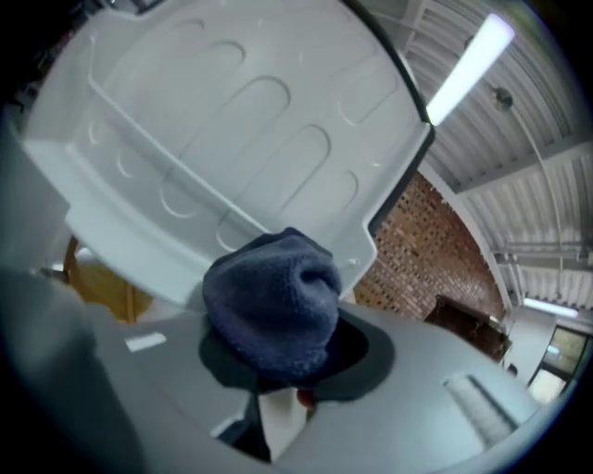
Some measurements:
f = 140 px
Q1. Pixel (410,197) — depth?
(1) 5.5 meters
(2) 0.8 meters
(3) 2.9 meters
(4) 1.5 meters
A1. (4) 1.5 meters

Q2. depth from camera for pixel (411,217)
(1) 1.5 meters
(2) 5.9 meters
(3) 2.9 meters
A2. (1) 1.5 meters

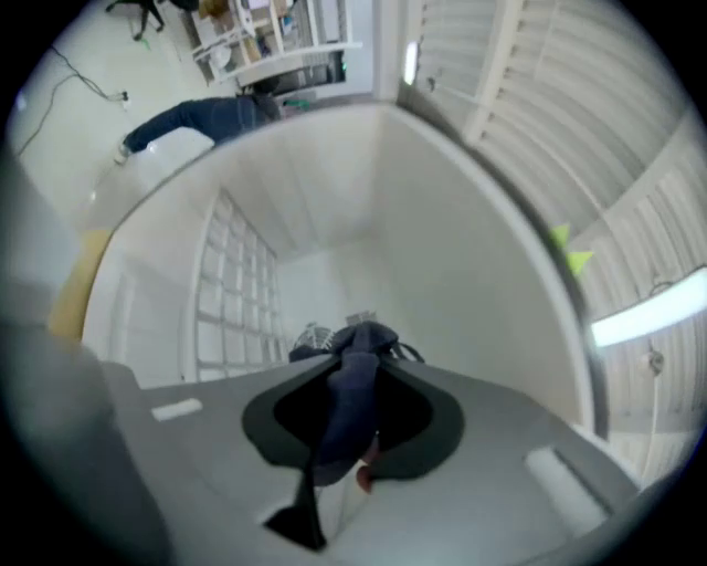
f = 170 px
Q3. Pixel (399,323) — depth?
(1) 0.5 meters
(2) 0.2 meters
(3) 0.7 meters
(4) 0.3 meters
A3. (2) 0.2 meters

Q4. depth from camera for pixel (423,179)
No need to be exact.
A4. 0.1 meters

